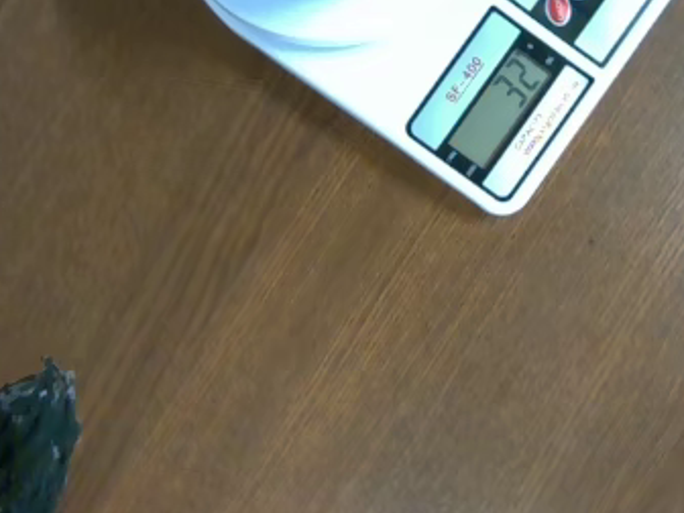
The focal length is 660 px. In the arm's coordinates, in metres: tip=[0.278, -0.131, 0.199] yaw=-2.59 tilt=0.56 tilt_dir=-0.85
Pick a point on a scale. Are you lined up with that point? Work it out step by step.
Scale: at (467, 47)
Going straight down, the gripper lands at: (439, 303)
Offset right in the picture ≈ 0.013 m
Offset up in the picture ≈ 0.112 m
Picture right, in the arm's axes = (cos(yaw), sin(yaw)) = (cos(-2.59), sin(-2.59)) = (-0.852, -0.524)
Picture up, in the arm's axes = (-sin(yaw), cos(yaw)) = (0.524, -0.852)
Move = offset right * picture right + offset up * picture up = 0.013 * (-0.852, -0.524) + 0.112 * (0.524, -0.852) = (0.048, -0.102) m
Goal = tip + move = (0.278, -0.131) + (0.048, -0.102) = (0.326, -0.233) m
Distance to move = sqrt(0.048^2 + (-0.102)^2) = 0.113 m
Lined up (within 0.02 m)? 0.113 >= 0.02, so no
